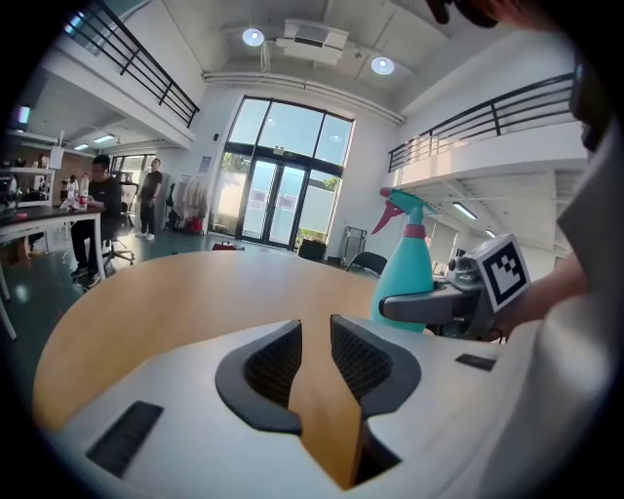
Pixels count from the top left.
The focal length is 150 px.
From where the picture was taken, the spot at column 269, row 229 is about 378cm away.
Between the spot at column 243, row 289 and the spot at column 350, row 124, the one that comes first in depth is the spot at column 243, row 289.
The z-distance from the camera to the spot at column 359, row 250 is 380cm.
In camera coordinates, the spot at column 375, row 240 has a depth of 392cm.
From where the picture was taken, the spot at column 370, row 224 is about 381cm away.
